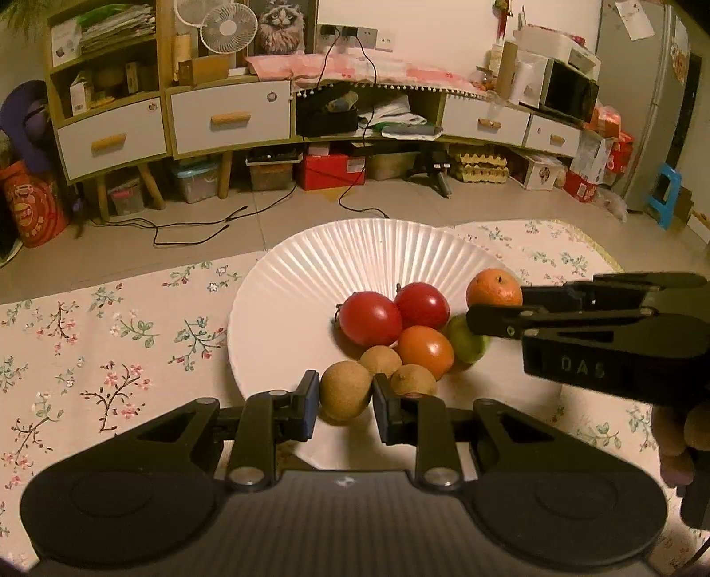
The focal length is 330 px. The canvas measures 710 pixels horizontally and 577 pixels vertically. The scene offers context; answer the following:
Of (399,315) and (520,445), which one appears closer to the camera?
(520,445)

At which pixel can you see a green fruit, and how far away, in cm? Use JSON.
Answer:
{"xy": [466, 342], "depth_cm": 19.1}

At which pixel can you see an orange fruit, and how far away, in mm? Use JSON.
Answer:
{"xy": [425, 349], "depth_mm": 188}

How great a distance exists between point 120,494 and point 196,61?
1011mm

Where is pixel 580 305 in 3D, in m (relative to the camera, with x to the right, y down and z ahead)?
(0.135, 0.001, 0.156)

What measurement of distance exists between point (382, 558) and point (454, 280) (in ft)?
0.75

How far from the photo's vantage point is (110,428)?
0.516ft

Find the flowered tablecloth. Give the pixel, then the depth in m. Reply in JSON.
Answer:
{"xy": [111, 355], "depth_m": 0.192}

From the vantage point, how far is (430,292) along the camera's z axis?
0.690 feet

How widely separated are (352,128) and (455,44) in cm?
72.4

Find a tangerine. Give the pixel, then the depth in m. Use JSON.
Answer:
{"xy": [494, 289], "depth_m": 0.178}

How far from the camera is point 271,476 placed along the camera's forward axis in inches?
2.38

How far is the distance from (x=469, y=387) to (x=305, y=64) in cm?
101.9

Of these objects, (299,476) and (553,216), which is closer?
(299,476)

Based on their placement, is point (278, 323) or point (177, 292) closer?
point (278, 323)

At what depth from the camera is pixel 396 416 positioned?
0.332 ft

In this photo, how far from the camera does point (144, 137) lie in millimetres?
753

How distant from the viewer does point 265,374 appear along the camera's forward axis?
166mm

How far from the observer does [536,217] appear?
1.15 m

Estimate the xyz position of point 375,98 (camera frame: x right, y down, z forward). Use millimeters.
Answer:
(103, -700, 967)

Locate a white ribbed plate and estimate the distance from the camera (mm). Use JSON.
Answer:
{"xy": [311, 266], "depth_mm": 234}

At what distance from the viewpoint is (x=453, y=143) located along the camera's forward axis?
1.11 meters
